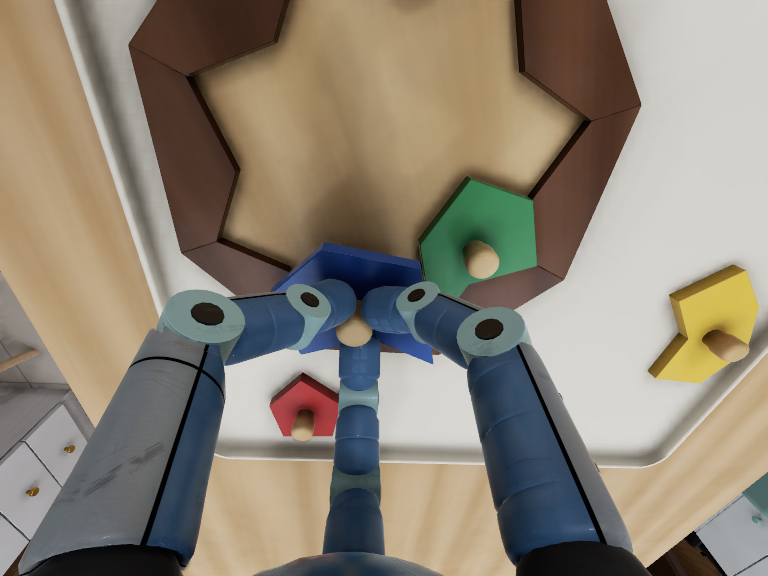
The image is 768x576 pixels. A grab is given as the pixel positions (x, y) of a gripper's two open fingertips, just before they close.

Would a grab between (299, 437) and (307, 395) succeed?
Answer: Yes

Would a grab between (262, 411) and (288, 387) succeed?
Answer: No

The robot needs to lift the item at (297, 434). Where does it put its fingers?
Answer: [[278, 414], [331, 421]]

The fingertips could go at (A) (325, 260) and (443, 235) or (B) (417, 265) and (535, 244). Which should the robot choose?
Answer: B

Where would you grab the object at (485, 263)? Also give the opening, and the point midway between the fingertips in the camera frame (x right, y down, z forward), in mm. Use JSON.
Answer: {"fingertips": [[443, 274], [510, 230]], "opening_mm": 38, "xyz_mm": [45, -17, 156]}

